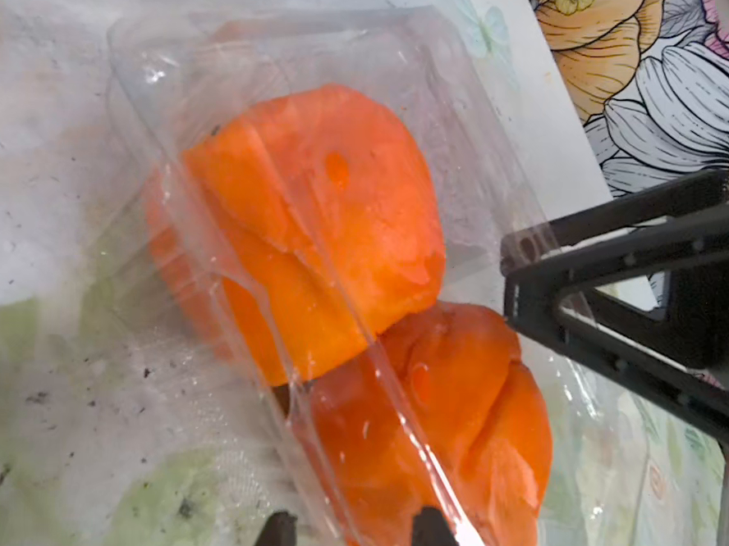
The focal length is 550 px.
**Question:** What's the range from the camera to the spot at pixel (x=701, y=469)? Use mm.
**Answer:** About 479 mm.

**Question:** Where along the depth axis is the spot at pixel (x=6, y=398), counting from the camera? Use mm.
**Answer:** It's 119 mm away.

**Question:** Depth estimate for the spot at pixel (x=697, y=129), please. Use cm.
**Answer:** It's roughly 54.4 cm from the lens.

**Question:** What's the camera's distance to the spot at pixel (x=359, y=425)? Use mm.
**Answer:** Roughly 137 mm from the viewpoint.

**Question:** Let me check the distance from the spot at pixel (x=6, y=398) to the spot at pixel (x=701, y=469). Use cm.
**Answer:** I'd say 52.4 cm.

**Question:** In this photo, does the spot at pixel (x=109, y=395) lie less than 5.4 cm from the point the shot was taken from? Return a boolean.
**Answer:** false

